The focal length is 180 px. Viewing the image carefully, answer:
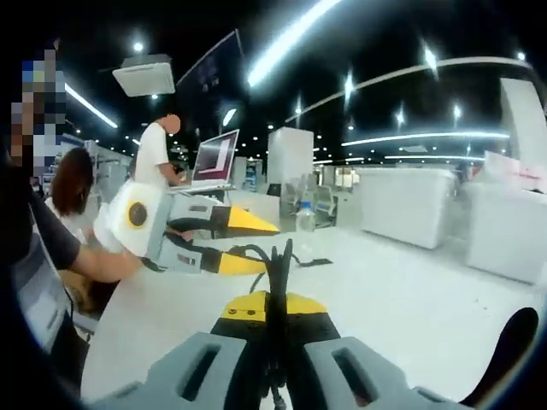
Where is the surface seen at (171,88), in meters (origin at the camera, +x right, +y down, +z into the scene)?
(-1.737, -1.847, 2.002)

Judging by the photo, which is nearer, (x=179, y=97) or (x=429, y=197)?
(x=429, y=197)

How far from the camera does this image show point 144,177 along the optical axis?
1051 millimetres

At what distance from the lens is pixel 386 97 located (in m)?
2.707

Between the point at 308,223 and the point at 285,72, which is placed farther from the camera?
the point at 285,72

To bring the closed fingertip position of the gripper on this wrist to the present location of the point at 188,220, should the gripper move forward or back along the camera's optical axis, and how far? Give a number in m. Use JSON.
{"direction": "forward", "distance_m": 0.047}

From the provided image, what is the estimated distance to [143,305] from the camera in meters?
0.204

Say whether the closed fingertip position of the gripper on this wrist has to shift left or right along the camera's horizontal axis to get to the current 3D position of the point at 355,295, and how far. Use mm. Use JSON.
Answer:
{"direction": "right", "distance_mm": 127}

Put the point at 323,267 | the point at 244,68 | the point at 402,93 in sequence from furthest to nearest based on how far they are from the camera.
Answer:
the point at 402,93 → the point at 244,68 → the point at 323,267

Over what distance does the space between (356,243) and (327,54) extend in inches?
109.38

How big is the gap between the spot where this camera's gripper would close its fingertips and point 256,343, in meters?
0.077

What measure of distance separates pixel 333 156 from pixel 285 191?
1991mm

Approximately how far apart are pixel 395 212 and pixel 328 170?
4.839 m

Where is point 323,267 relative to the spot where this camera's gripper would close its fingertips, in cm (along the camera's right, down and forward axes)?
(9.1, 9.7, 29.0)

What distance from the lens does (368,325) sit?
0.204 metres

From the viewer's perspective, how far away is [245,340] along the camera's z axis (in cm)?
5.4

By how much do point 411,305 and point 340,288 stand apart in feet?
0.496

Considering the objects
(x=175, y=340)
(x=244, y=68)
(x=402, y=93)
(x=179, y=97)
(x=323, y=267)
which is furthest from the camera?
(x=402, y=93)

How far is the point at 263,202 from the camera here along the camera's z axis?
7.119 ft

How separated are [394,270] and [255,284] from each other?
0.336m

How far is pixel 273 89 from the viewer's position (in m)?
3.124

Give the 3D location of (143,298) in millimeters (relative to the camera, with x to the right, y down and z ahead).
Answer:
(-250, 168, 222)

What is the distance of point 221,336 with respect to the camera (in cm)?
5.4

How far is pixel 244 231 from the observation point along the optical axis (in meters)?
0.162

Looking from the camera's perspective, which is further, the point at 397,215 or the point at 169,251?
the point at 397,215

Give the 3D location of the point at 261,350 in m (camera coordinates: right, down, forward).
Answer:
(-0.008, 0.053, 0.050)

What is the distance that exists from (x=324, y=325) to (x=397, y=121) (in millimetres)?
4897
